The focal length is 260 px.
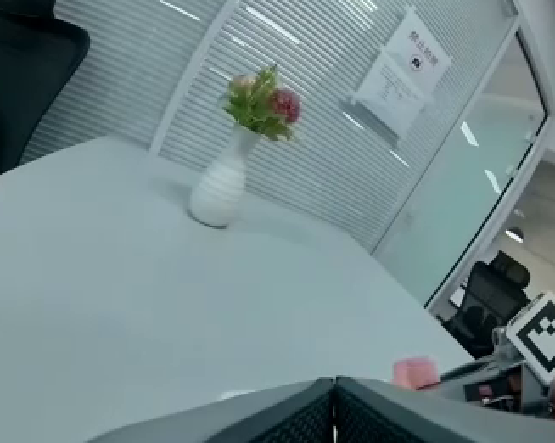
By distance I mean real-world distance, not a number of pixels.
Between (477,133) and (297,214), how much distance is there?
1.30 meters

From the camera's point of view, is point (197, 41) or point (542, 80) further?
point (542, 80)

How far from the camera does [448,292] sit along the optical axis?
1.72m

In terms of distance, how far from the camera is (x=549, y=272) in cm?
292.9

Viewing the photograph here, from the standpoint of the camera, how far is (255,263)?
1.564 feet

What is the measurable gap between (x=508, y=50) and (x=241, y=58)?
65.03 inches

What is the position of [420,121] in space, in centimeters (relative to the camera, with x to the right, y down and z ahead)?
(65.8, -50.5, 107.9)

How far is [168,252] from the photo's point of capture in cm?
38.6

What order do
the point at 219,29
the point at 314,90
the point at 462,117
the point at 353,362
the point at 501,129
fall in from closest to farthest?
the point at 353,362 → the point at 219,29 → the point at 314,90 → the point at 462,117 → the point at 501,129

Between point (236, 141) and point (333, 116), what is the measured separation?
2.053ft

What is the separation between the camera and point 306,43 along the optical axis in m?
0.85

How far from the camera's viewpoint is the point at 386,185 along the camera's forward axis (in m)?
1.18

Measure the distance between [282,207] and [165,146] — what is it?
0.47m

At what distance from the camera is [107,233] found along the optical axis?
1.155 feet

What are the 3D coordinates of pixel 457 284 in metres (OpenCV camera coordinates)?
(1.445, 0.495, 1.699)

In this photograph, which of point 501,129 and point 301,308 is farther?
point 501,129

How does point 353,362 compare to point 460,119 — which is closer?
point 353,362

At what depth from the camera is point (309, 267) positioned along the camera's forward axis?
0.57 m

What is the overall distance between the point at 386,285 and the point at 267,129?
0.55 meters

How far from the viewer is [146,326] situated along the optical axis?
241mm

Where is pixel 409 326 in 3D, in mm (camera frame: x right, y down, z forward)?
(300, 244, 505)

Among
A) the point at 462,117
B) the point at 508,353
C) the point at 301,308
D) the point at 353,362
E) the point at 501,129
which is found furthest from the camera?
the point at 501,129

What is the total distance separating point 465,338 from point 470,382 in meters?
1.61
